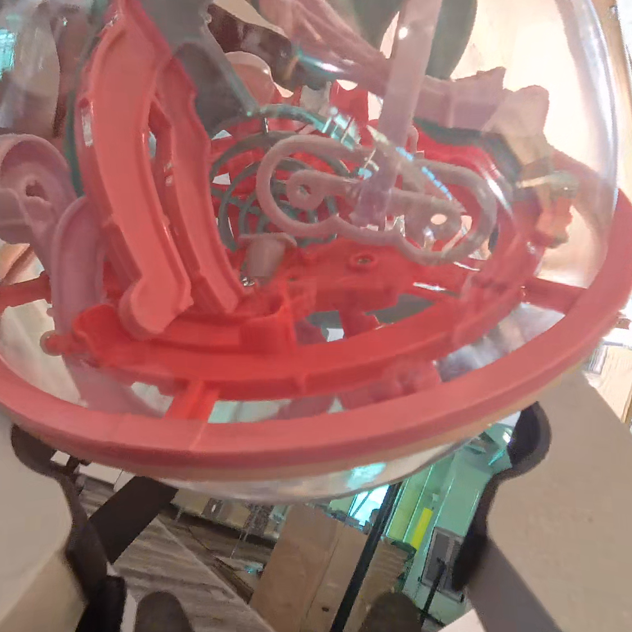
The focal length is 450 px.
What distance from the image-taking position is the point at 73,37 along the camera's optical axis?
8.7cm

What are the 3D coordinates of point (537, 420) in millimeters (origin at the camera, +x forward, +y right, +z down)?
(95, 45, 22)

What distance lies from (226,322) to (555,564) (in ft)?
0.21

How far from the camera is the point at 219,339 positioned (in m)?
0.08

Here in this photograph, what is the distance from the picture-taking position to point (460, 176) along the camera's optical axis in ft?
0.30

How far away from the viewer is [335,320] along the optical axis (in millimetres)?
82

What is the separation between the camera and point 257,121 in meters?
0.09

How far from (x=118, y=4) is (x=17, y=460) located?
0.278ft

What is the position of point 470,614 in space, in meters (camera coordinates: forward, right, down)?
(0.670, 0.232, 0.460)

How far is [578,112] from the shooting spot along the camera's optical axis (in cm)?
10.0

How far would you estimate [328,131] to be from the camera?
0.09 meters

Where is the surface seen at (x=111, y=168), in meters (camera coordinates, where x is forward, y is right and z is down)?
(0.080, -0.037, -0.025)

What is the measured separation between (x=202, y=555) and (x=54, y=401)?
5.00 meters

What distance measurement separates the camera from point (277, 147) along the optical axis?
0.283 feet

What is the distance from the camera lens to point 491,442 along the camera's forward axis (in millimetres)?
4752
